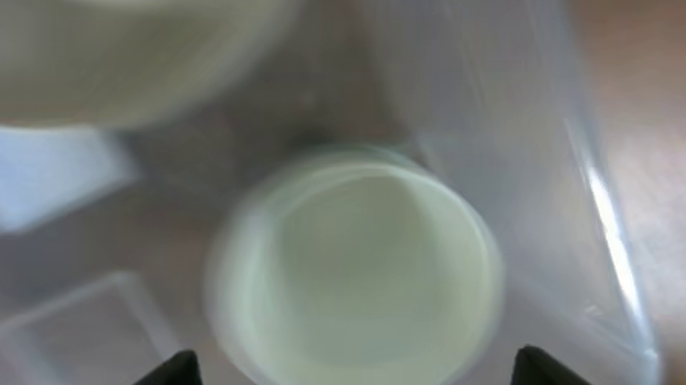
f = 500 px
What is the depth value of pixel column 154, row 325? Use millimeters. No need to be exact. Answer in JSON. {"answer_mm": 278}
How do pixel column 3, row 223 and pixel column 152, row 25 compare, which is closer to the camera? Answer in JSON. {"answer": "pixel column 152, row 25"}
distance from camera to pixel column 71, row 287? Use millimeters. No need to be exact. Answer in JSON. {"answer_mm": 269}
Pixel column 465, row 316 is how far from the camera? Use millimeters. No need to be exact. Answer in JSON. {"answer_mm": 161}
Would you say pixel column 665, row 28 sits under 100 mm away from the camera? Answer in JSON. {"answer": false}
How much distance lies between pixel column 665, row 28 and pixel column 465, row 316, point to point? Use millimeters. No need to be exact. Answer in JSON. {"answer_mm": 220}
